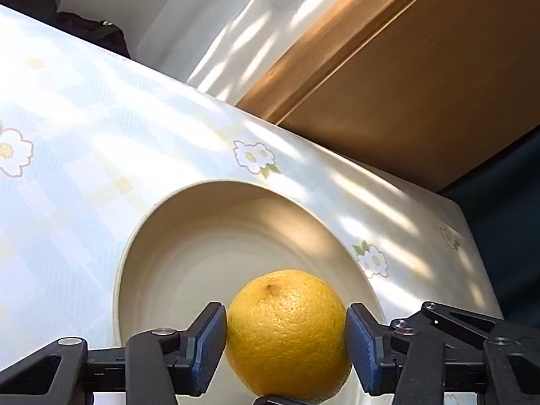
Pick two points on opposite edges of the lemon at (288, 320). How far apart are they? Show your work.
Real size ~ 4.9 cm
Endpoints: (288, 269), (288, 396)
Apparent size = 396 - 269 = 127 px
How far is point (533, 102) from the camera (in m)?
0.455
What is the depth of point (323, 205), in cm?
36.3
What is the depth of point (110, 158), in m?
0.239
